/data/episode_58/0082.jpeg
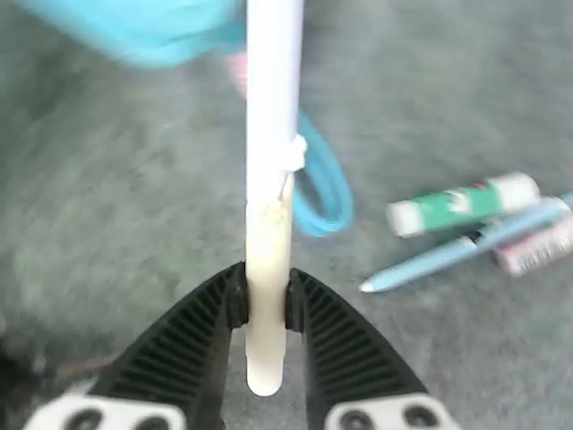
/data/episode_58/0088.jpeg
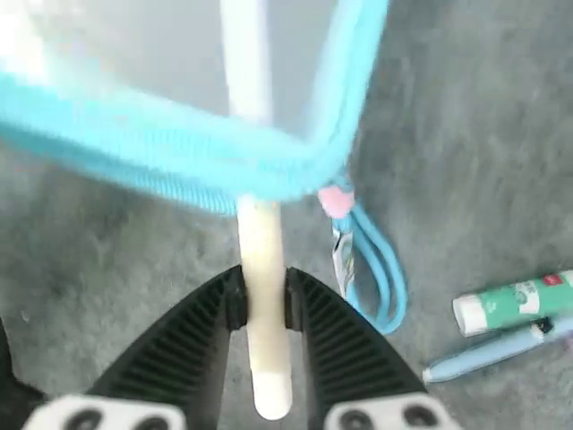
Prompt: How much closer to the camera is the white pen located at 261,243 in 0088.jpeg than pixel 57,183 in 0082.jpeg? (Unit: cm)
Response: 10.3 cm.

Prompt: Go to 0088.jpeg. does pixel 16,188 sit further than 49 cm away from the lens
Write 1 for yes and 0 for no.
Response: 0

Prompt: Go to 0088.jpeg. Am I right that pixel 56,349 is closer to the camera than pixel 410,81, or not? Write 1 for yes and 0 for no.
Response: 0

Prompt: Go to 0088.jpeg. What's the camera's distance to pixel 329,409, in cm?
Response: Approx. 8.0 cm.

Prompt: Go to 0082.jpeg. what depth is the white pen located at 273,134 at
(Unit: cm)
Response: Approx. 10.4 cm.

